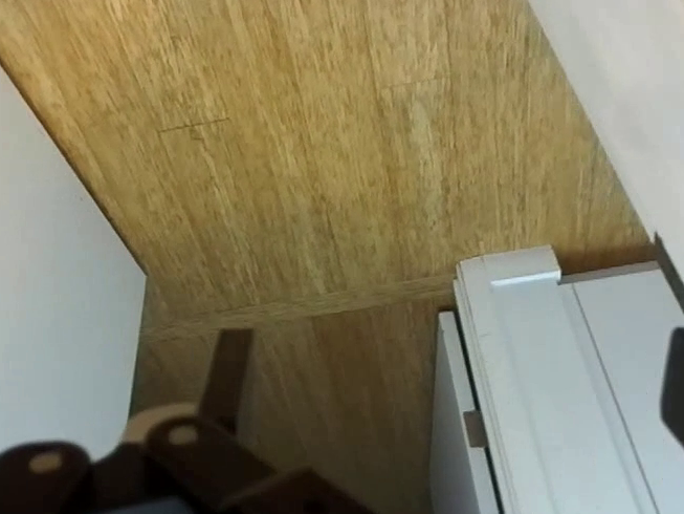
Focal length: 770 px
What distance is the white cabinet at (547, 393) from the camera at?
about 5.2 ft
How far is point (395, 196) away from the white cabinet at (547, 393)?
about 1.7 ft
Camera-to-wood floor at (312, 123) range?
about 5.0 ft
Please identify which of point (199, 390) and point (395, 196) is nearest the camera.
point (395, 196)
